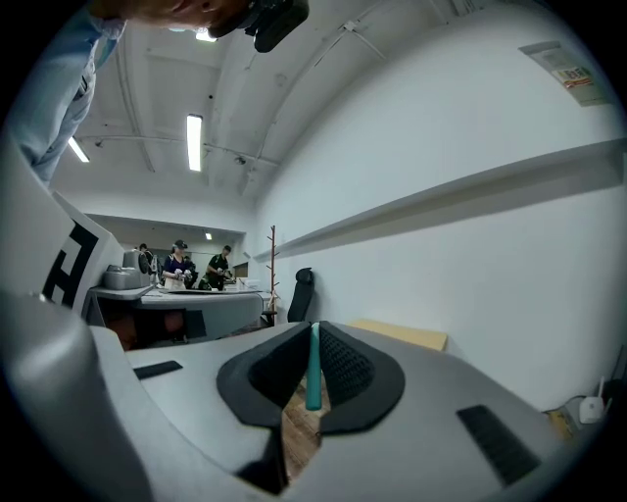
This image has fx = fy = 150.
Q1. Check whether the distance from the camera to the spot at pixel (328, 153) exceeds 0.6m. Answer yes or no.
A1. Yes

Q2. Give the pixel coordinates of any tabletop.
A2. (397, 334)

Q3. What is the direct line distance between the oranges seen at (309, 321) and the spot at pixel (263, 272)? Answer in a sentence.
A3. I can't find the oranges in this picture.

